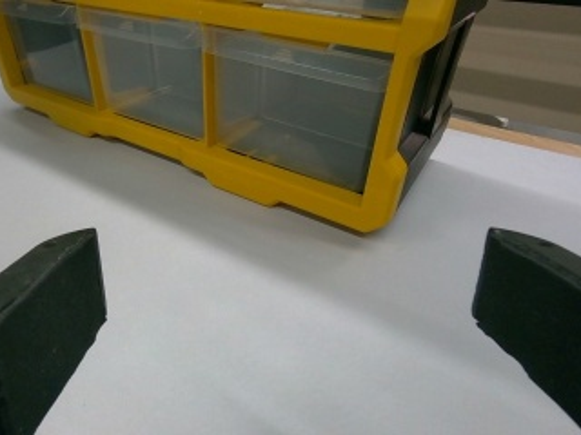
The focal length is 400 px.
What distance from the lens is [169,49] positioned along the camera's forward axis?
0.263 metres

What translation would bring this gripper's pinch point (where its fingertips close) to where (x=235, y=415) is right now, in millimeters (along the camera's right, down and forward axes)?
(-19, 69, 35)

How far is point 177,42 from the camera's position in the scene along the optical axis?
0.239m

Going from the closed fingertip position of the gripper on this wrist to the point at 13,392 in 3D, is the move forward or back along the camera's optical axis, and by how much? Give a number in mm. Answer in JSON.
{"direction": "back", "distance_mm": 55}

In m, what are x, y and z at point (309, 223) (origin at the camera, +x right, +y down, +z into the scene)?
(0.012, 0.004, 0.255)

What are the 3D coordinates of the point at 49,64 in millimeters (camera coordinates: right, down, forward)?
(-218, -140, 338)

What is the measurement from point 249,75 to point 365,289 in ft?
0.474

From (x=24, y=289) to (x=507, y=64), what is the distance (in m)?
1.427

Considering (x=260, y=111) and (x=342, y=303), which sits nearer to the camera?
(x=342, y=303)

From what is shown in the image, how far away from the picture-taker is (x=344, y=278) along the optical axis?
0.215 meters

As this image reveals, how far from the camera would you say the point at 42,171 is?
0.282 m

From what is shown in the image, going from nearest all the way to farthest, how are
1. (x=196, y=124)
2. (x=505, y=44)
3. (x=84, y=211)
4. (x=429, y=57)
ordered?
(x=429, y=57), (x=84, y=211), (x=196, y=124), (x=505, y=44)

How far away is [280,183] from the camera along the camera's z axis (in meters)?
0.251

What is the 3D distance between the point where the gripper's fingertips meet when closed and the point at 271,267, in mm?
107

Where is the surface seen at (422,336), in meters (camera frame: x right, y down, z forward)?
(0.060, 0.055, 0.188)

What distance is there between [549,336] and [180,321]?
14.4 centimetres

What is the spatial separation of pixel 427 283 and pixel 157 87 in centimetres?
22.9

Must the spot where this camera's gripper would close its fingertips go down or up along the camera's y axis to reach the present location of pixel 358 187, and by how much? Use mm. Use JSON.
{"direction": "up", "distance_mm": 24}

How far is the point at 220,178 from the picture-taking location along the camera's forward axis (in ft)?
0.898

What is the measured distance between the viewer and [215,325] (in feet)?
0.595

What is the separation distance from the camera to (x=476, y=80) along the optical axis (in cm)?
128.6

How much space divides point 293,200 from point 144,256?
0.097m

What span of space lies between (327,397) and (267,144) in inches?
6.38

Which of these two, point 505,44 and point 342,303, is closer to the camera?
point 342,303

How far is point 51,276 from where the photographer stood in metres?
0.068

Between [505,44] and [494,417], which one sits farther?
[505,44]

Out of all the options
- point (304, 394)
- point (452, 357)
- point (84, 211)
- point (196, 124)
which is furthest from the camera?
point (196, 124)
